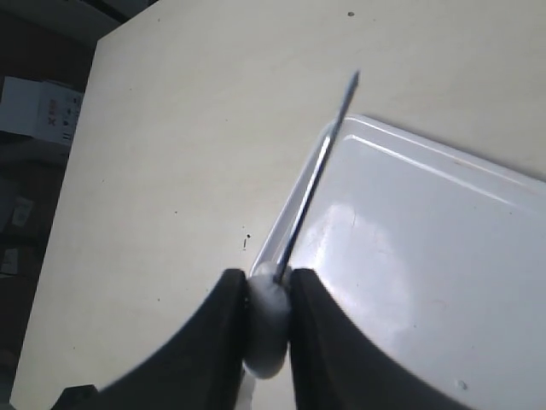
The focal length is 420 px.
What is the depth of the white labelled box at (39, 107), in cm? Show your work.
Actual size ~ 19.6 cm
Edge pixels: (33, 137), (45, 81)
Size in the image = sqrt((45 - 33)**2 + (137 - 81)**2) = 57 px
Distance = focal length * actual size / size in the image = 420 * 19.6 / 57 = 144.4 cm
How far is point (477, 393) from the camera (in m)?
0.249
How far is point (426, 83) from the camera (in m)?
0.327
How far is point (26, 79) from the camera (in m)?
1.486
